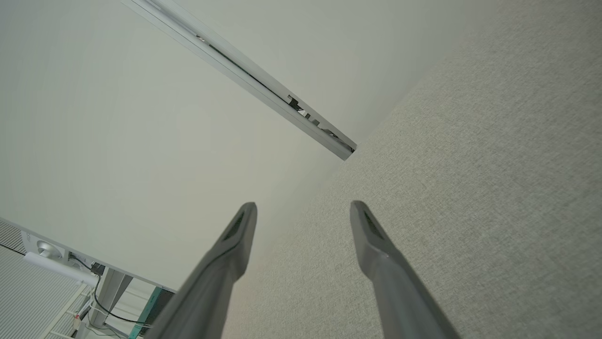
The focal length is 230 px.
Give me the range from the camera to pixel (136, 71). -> About 24.3 in from the camera.
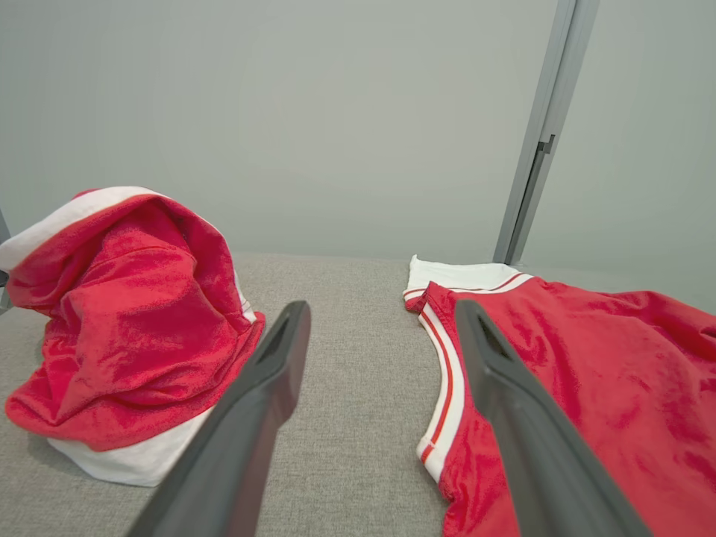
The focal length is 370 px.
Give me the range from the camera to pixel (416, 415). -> About 9.0 in from the camera.
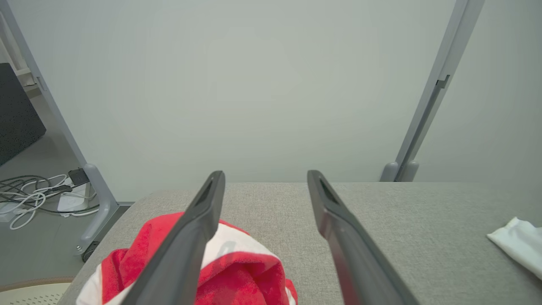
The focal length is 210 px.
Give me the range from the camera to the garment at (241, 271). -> About 5.2 in from the camera.
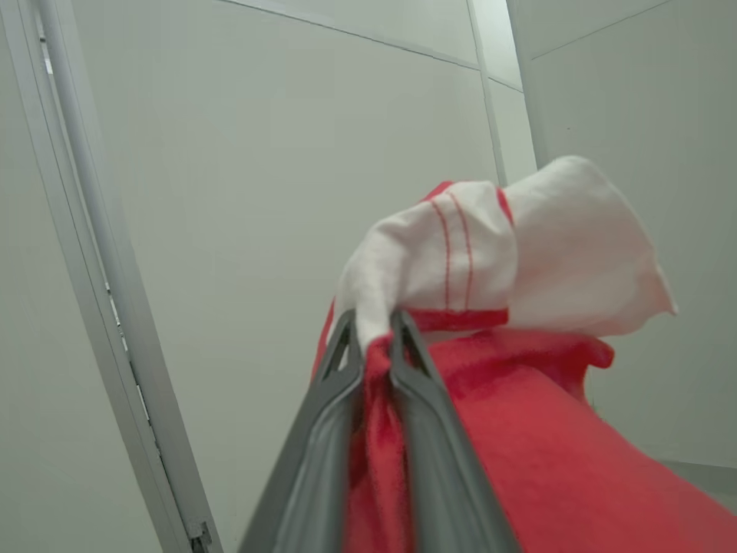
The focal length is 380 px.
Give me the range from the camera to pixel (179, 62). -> About 21.0 in from the camera.
